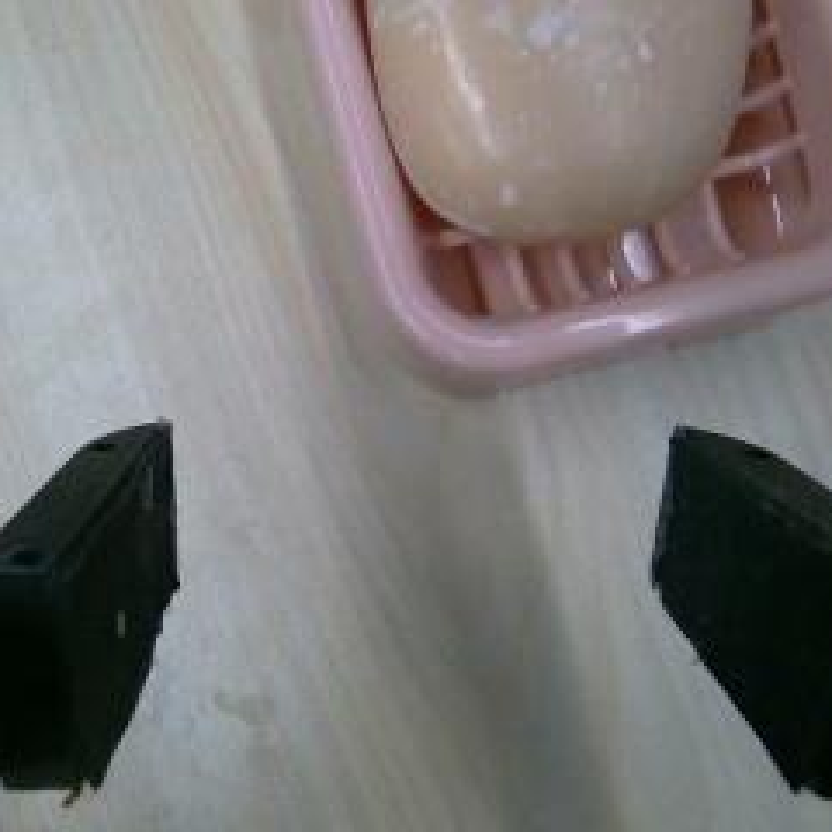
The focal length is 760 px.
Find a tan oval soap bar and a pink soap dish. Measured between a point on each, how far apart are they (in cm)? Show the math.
Tan oval soap bar: pixel (559, 98), depth ≈ 10.5 cm
Pink soap dish: pixel (785, 251), depth ≈ 11.8 cm
Offset across the image ≈ 4.3 cm
Depth offset = 11.8 - 10.5 = 1.3 cm
Total distance = sqrt(offset across the image^2 + depth offset^2) = sqrt(4.3^2 + 1.3^2) = 4.5 cm
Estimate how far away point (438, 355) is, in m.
0.117
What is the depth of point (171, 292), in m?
0.154
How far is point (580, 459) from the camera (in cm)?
14.8
